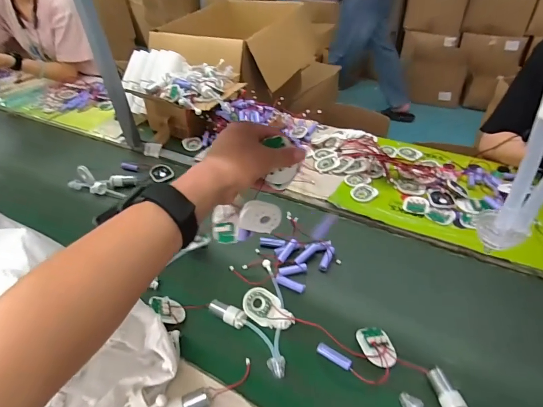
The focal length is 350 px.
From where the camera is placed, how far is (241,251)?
69.4 cm

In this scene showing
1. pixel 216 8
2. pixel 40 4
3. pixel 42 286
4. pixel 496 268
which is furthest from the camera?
pixel 216 8

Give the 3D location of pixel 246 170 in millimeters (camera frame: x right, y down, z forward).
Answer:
(-26, -35, 366)

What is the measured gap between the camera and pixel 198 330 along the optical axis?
0.55m

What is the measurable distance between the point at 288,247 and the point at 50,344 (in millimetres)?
466

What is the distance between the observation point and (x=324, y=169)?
876mm

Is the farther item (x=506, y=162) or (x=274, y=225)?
(x=506, y=162)

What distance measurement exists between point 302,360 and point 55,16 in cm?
154.2

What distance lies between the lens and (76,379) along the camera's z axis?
0.48 m

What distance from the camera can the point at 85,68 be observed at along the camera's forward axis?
1.56 m

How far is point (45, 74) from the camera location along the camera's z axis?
4.780 ft

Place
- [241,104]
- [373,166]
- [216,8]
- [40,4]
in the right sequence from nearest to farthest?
1. [373,166]
2. [241,104]
3. [40,4]
4. [216,8]

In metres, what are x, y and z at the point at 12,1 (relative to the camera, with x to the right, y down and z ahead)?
(-1.036, -0.809, 1.416)

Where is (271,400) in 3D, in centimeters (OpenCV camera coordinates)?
(0.0, 26.6, 47.9)

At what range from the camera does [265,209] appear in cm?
47.6

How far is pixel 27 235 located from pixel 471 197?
0.81 metres

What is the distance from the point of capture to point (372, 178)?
82.1 centimetres

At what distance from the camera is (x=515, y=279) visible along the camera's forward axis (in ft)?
2.00

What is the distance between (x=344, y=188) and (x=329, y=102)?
6.236 ft

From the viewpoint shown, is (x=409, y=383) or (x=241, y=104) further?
(x=241, y=104)

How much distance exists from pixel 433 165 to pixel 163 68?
0.85 m

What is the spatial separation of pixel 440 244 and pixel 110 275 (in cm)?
60.3

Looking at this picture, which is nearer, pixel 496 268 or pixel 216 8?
pixel 496 268
